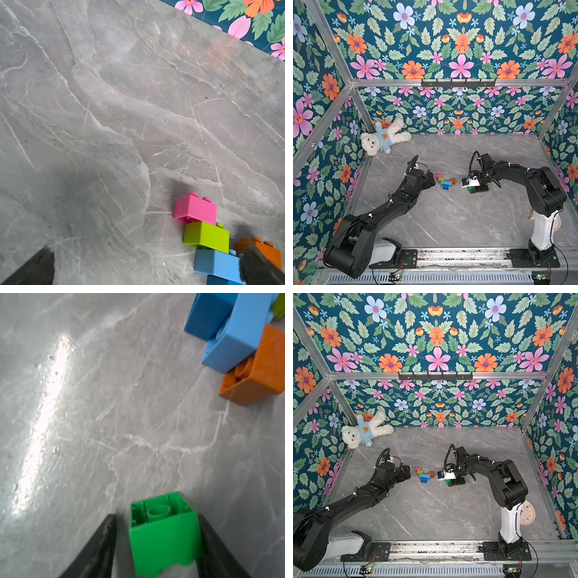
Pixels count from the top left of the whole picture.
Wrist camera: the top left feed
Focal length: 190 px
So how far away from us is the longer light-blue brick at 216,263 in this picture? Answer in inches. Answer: 7 in.
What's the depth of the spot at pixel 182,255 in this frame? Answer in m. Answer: 0.19 m.
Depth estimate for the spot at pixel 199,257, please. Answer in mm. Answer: 187 mm.
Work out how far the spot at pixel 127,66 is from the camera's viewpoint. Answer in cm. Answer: 27 cm.
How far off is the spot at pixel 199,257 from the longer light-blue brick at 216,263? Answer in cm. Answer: 2 cm.
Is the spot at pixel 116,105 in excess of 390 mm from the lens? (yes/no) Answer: No.
